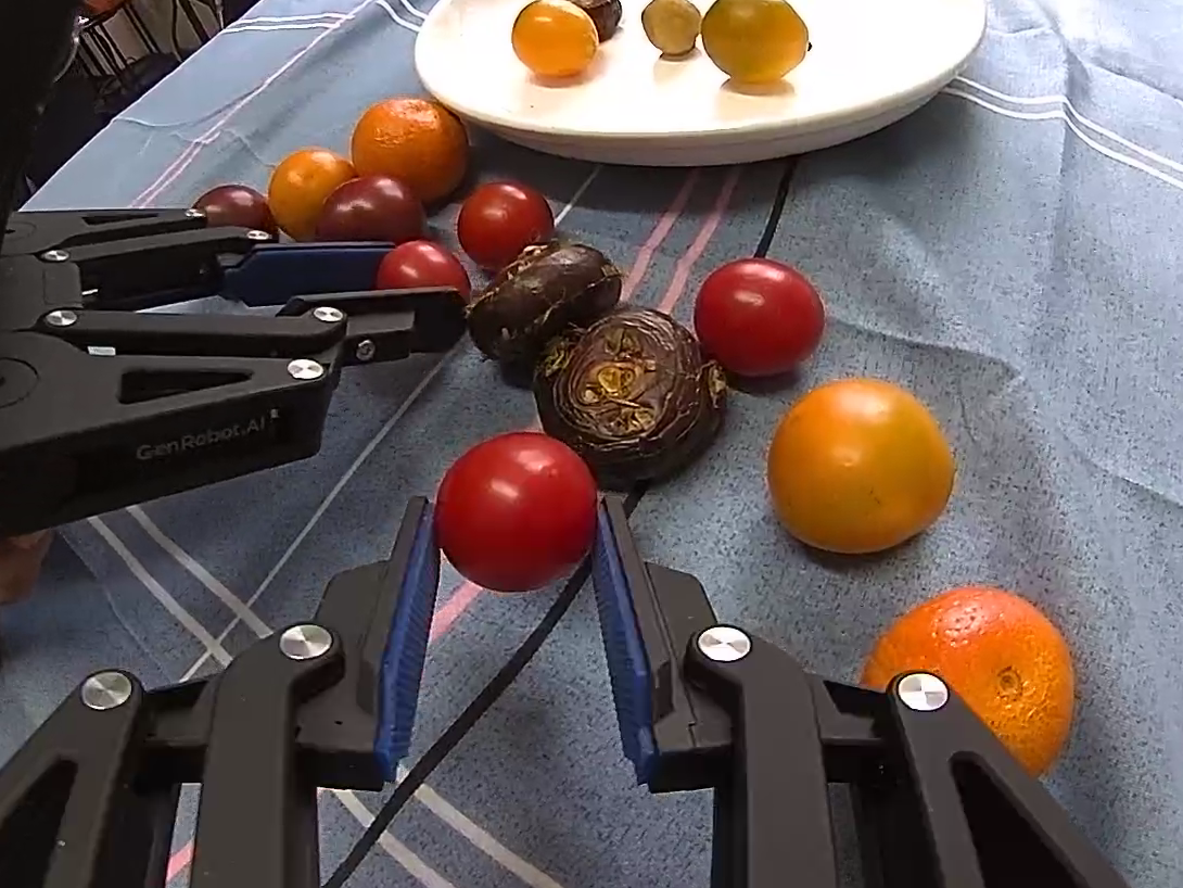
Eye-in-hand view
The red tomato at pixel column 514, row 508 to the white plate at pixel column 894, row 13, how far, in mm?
Approximately 284 mm.
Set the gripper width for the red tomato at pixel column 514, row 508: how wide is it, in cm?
Somewhere near 2.8 cm.
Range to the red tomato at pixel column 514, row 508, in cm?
Estimated at 10.8 cm.
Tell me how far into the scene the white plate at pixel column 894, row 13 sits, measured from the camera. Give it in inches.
9.6 in from the camera.
